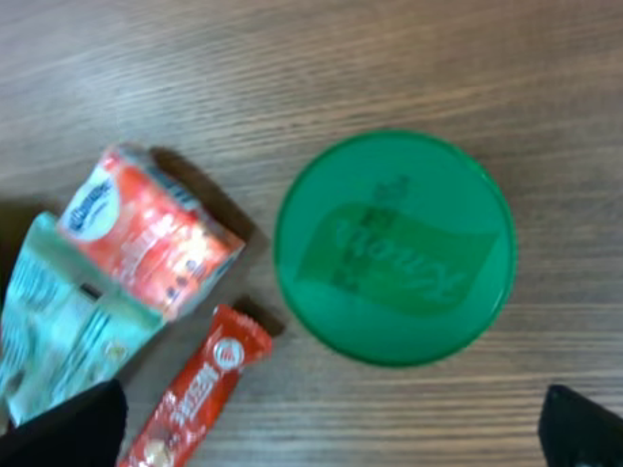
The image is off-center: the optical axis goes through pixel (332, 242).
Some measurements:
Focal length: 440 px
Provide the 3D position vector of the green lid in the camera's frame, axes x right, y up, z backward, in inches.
(0.6, -0.1, -4.5)
